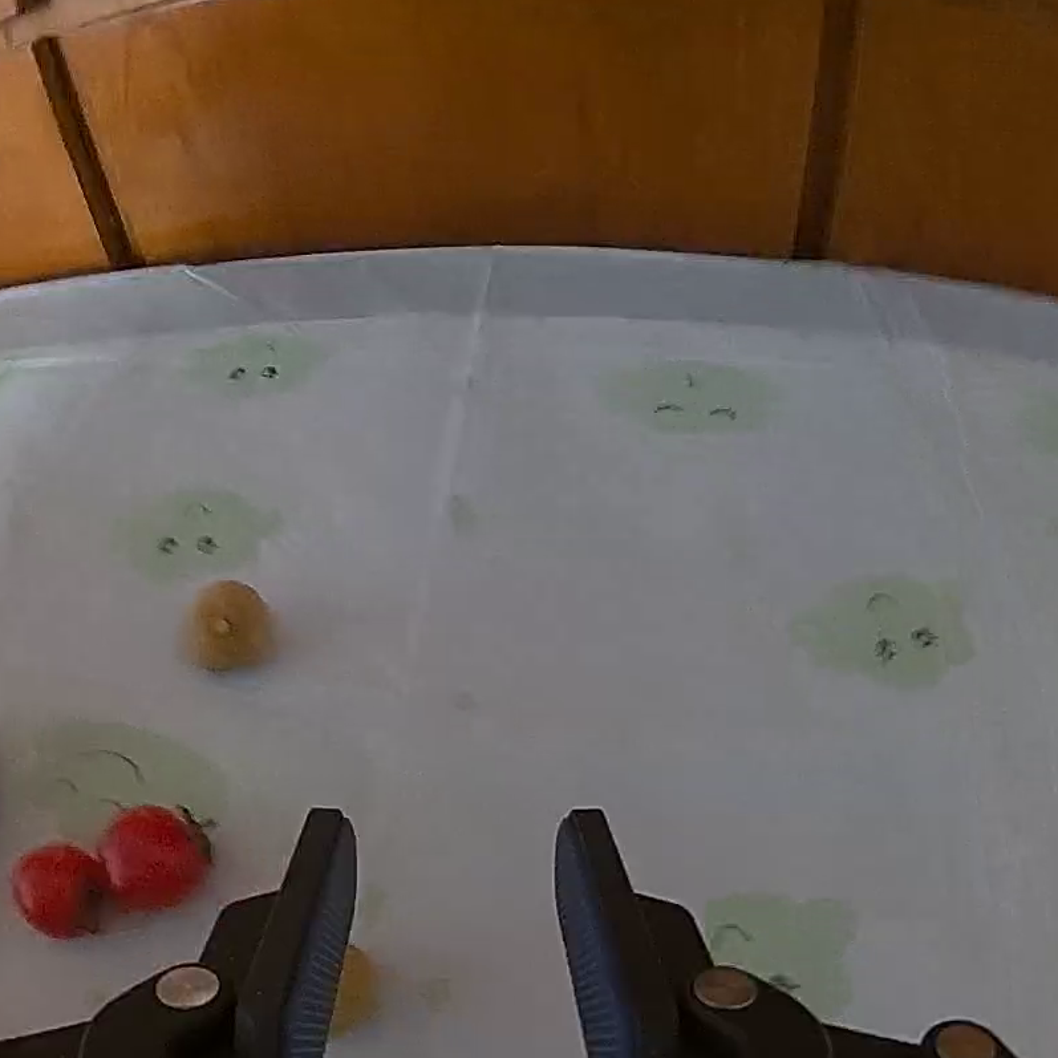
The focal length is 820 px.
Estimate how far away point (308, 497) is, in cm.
28.3
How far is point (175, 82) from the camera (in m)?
0.331
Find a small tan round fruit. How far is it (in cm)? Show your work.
Pixel: (231, 619)
Edges: (230, 580), (230, 669)
Span in the image = 669 − 580 = 89 px
True span ≈ 2.6 cm
Depth = focal length × true span / span in the image = 820 × 2.6 / 89 = 24.0 cm
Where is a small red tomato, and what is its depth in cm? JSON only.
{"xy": [157, 852], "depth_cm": 19.1}
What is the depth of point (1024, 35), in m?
0.238
